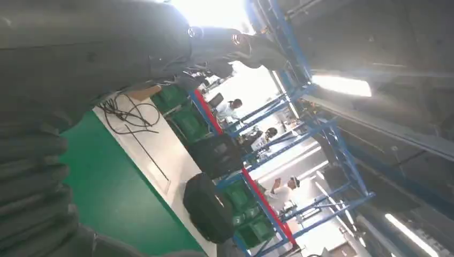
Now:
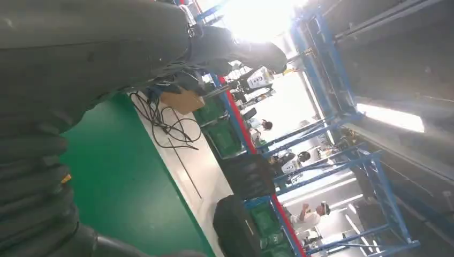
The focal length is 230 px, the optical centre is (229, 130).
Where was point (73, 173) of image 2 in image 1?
hidden
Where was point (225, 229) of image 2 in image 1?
[196, 206]
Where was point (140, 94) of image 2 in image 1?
hidden
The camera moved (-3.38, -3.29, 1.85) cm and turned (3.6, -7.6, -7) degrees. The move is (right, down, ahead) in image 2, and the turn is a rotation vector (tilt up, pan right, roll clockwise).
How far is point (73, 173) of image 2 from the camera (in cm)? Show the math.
In image 1: hidden, so can't triangulate
Depth by eye ≈ 38.6 cm
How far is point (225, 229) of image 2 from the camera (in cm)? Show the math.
In image 1: (196, 206)
Lens distortion: small
Corrected for the turn = (196, 206) rotated by (-3.6, 7.6, 7) degrees = (216, 218)
Shift in y = 218 - 229 = -11 px
Pixels from centre = 218 - 130 = 88 px
Depth = (focal length · move down - pixels from centre · move ahead) / shift = (230 · (-3.29) - 88 · 1.85) / (-11) = (-756.7 - 162.8) / (-11) = -919.5 / (-11) = 83.6 cm
